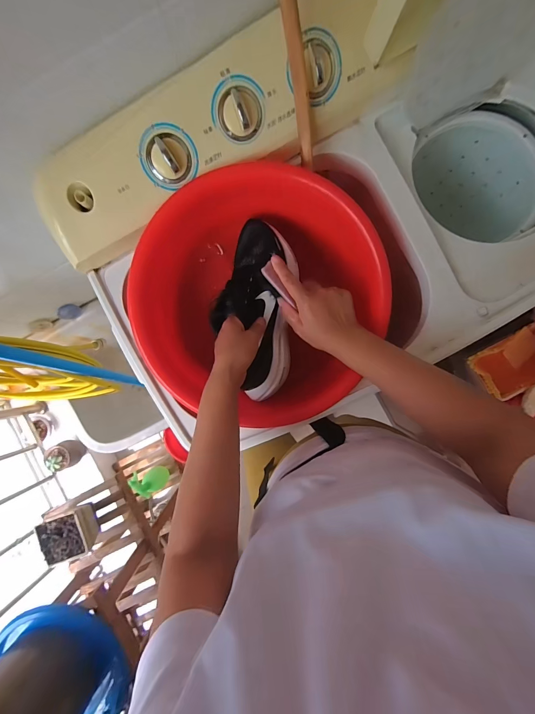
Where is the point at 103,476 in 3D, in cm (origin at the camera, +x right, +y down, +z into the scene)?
(-63.9, 46.7, 118.7)

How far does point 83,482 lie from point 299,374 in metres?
1.056

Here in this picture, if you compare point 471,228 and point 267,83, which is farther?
point 471,228

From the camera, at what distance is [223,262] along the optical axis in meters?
0.547

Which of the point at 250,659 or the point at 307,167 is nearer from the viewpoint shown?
the point at 250,659

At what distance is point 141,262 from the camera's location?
430 millimetres

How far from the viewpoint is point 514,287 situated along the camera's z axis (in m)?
0.466

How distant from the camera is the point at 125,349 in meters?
0.495

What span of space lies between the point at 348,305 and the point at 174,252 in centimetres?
27.1

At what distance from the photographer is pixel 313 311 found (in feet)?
1.405

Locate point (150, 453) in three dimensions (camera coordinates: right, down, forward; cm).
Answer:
(-47.9, 39.5, 125.3)

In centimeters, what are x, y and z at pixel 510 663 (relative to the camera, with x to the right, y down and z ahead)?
(12.0, 15.1, 15.0)

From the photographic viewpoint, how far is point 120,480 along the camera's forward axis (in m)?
0.877

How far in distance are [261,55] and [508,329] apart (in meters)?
0.536

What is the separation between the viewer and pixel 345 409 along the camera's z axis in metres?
1.178

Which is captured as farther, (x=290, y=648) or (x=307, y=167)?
(x=307, y=167)

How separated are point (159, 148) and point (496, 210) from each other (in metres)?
0.673

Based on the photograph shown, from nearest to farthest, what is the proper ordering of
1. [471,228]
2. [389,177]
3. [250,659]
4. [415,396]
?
1. [250,659]
2. [415,396]
3. [389,177]
4. [471,228]

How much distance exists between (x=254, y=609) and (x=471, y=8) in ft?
2.157

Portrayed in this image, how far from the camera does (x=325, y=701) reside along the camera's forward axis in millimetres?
159

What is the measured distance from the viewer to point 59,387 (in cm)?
90.6

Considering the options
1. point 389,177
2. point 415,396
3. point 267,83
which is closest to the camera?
point 415,396
